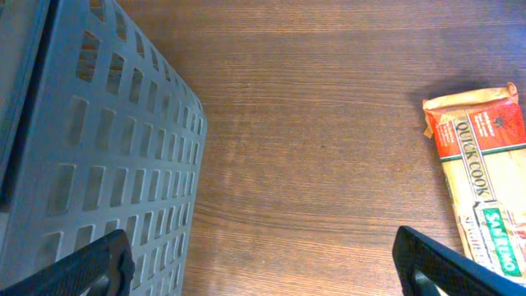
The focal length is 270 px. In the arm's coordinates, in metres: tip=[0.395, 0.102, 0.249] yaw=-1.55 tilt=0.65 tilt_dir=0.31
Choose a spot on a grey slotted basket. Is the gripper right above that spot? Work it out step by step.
Grey slotted basket: at (107, 164)
Going straight down, the gripper lands at: (305, 206)
Gap right in the image ≈ -0.114 m
Gap up in the image ≈ 0.035 m
Image right, in the arm's axes = (cos(yaw), sin(yaw)) = (cos(-1.55), sin(-1.55)) = (0.021, -1.000)
Image up, in the arm's axes = (-sin(yaw), cos(yaw)) = (1.000, 0.021)
Move = gap right × image right + gap up × image up = -0.114 × (0.021, -1.000) + 0.035 × (1.000, 0.021) = (0.033, 0.115) m
Goal = tip + move = (0.395, 0.102) + (0.033, 0.115) = (0.428, 0.217) m
Distance to move = √(0.033² + 0.115²) = 0.120 m
Lined up (within 0.02 m)? 0.120 ≥ 0.02, so no
